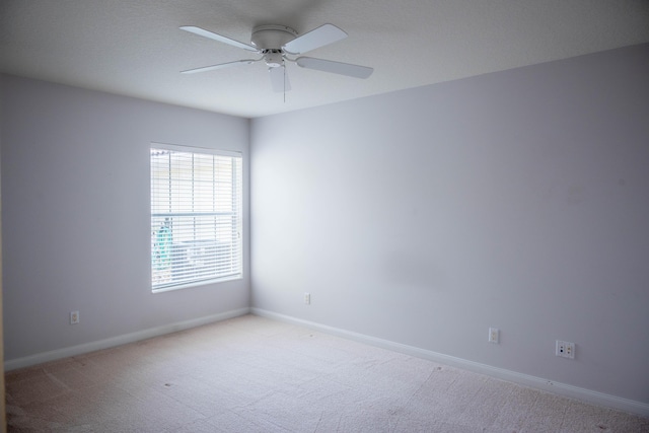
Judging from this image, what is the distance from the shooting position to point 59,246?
12.3ft

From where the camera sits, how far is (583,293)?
300cm

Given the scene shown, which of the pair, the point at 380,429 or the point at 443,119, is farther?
the point at 443,119

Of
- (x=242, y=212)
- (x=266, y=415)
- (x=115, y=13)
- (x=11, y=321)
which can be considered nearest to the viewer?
(x=115, y=13)

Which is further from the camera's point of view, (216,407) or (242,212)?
(242,212)

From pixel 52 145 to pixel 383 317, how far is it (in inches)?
137

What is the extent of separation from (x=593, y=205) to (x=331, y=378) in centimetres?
238

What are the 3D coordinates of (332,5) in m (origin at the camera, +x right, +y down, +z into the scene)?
(0.04, -1.14, 2.23)

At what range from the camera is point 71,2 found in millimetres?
2176

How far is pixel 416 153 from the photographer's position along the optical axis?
385cm

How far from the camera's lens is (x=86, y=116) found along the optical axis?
391cm

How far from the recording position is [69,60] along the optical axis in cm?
307

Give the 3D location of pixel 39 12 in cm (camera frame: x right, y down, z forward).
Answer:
(-158, -113, 229)

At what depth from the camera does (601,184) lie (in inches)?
115

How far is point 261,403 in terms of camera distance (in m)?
2.97

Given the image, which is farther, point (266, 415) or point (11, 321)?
point (11, 321)

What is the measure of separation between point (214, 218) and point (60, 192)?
169cm

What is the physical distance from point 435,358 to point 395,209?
1413 millimetres

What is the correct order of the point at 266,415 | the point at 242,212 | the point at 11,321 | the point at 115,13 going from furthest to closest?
the point at 242,212 > the point at 11,321 > the point at 266,415 > the point at 115,13

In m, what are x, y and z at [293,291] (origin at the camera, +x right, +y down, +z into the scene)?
(-0.37, 0.89, 4.90)

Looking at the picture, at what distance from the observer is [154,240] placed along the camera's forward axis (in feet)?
14.6

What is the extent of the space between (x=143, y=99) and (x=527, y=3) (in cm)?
364

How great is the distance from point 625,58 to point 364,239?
8.34 feet
